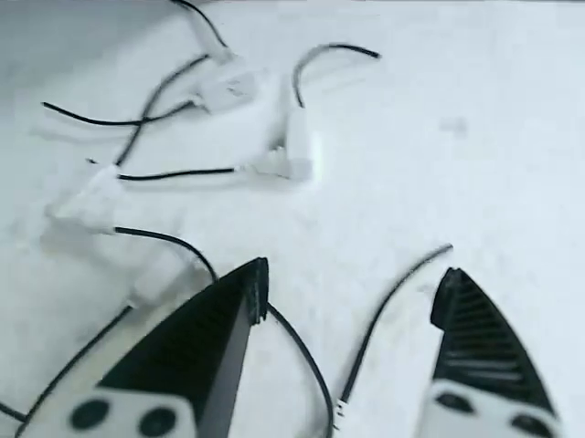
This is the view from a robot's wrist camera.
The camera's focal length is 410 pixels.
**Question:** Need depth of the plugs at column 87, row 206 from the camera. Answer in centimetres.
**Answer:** 32.2 centimetres.

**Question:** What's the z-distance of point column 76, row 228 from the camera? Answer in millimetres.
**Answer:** 316 millimetres.

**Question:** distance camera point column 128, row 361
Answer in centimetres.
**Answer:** 8.7 centimetres.

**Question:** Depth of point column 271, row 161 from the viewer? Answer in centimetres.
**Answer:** 30.1 centimetres.

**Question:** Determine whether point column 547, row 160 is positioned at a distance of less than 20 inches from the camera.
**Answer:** Yes.

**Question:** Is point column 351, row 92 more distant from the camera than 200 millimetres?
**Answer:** Yes.

